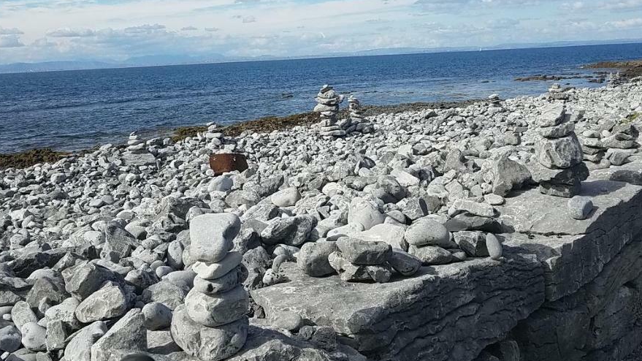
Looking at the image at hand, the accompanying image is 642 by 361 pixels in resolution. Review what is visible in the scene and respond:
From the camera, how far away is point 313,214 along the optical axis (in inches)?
357

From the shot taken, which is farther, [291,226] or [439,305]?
[291,226]

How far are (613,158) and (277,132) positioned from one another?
76.6 ft

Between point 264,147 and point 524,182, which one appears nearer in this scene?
point 524,182

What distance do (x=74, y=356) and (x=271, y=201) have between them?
6751 mm

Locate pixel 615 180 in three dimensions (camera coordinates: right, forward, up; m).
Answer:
(4.00, 8.23, 0.00)

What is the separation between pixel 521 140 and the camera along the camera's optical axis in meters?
15.3

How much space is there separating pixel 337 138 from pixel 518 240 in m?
19.7

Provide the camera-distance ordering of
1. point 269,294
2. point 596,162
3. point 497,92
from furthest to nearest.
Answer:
point 497,92 → point 596,162 → point 269,294

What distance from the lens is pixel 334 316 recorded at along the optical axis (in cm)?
487

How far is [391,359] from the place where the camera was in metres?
5.00

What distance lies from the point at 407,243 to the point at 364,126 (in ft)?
76.5

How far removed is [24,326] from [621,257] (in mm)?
6939

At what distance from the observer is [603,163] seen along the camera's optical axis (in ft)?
30.5

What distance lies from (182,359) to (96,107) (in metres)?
63.7

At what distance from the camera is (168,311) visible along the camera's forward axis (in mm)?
5009

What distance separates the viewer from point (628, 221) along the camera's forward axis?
302 inches

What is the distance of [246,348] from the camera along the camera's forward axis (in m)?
4.40

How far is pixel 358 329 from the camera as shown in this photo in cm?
480

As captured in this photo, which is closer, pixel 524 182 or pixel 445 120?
pixel 524 182

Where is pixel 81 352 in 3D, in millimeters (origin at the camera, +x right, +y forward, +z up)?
(-1827, 4477, -1310)

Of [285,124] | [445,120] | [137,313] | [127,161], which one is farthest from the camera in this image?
[285,124]

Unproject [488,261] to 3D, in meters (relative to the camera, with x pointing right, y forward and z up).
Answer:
(1.66, 5.99, -0.80)
